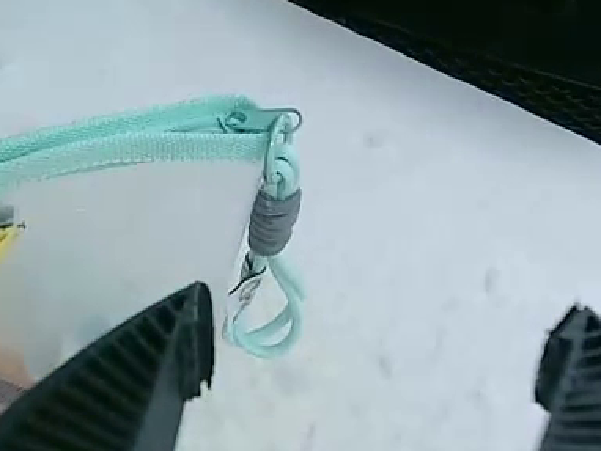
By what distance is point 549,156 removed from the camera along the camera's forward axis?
0.544m

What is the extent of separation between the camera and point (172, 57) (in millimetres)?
549

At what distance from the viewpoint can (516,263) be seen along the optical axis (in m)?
0.480

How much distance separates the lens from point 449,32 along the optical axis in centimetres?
75.4

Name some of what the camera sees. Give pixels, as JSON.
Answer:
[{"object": "slider", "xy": [254, 118]}]

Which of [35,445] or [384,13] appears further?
[384,13]

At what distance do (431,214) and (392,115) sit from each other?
0.095m

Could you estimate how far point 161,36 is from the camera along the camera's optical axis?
1.840ft

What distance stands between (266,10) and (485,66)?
0.912ft

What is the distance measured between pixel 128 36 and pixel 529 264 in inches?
13.65

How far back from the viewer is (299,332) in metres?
0.414

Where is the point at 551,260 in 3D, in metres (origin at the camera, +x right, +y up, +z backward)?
(0.167, -0.023, -0.486)

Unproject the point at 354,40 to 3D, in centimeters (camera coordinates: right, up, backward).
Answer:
(4.6, 15.6, -59.2)

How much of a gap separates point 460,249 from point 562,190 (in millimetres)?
103

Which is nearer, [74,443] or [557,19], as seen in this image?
[74,443]

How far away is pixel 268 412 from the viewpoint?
0.393m

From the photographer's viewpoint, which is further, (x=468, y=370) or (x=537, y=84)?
(x=537, y=84)

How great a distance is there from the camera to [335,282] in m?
0.449
